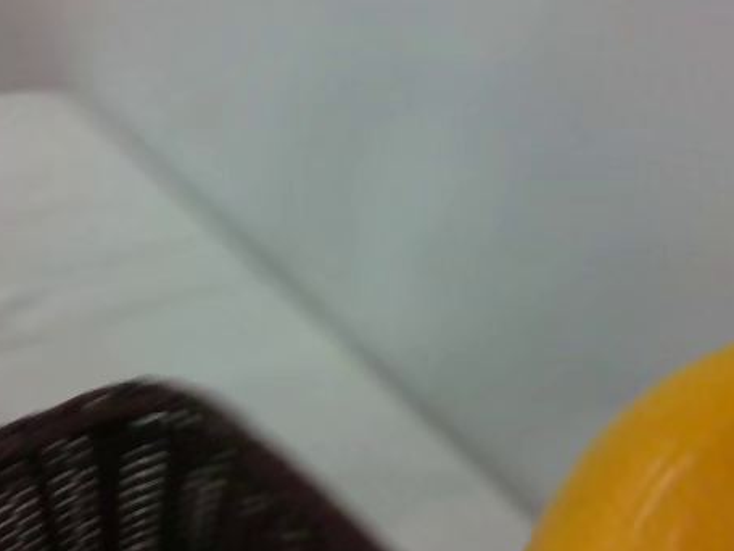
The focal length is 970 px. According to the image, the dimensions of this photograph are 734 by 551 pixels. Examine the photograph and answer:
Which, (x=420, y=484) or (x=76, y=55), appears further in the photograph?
(x=76, y=55)

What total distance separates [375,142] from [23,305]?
20.0 centimetres

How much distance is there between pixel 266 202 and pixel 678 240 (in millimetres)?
266

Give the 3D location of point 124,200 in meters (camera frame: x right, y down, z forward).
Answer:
(-0.152, -0.047, 0.612)

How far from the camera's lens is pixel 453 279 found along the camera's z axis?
488 millimetres

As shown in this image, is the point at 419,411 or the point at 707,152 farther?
the point at 419,411

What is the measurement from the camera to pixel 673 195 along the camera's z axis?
0.388 metres

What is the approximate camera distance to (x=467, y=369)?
0.498 meters

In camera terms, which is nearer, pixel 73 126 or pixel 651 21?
pixel 651 21

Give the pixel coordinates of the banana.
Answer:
(663, 535)

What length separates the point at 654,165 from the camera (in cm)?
39.1

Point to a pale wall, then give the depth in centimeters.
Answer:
[454,165], 46.7 centimeters

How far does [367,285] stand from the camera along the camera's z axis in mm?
536

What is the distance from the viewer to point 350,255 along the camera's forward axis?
21.28 inches

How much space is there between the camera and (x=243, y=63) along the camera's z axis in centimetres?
56.5

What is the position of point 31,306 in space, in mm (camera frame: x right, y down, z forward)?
(-173, 16, 500)

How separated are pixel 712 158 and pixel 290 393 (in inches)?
9.27

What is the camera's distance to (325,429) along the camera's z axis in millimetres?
485

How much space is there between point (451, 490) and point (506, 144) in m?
0.169
